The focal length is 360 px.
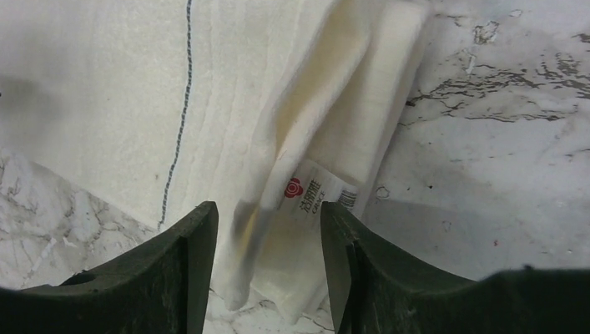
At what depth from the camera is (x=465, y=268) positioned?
0.148 metres

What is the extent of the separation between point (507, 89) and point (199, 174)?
14.1 cm

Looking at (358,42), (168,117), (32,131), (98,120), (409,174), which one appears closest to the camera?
(358,42)

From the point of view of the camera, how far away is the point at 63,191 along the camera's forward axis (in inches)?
10.91

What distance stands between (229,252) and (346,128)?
0.075 metres

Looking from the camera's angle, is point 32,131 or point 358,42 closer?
point 358,42

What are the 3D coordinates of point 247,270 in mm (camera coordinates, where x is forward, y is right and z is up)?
(157, -21, -45)

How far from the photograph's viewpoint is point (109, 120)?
21.4 centimetres

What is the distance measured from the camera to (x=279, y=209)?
157 millimetres

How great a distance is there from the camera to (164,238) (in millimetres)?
101

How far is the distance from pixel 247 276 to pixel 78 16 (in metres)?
0.183

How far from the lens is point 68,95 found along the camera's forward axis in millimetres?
228

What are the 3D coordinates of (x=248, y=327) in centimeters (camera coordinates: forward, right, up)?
(21.0, -2.7, -9.4)

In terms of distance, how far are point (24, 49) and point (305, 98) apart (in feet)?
0.728

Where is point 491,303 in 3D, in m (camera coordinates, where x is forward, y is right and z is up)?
(0.036, 0.020, -0.014)

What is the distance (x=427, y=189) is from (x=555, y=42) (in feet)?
0.218

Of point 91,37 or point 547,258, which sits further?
point 91,37

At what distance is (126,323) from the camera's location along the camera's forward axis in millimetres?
61

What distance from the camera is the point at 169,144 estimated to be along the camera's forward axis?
193 mm

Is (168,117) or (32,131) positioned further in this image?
(32,131)

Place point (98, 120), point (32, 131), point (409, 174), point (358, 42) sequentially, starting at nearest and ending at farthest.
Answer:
point (358, 42) → point (409, 174) → point (98, 120) → point (32, 131)

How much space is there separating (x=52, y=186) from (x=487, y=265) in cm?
30.5

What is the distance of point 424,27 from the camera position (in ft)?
0.422
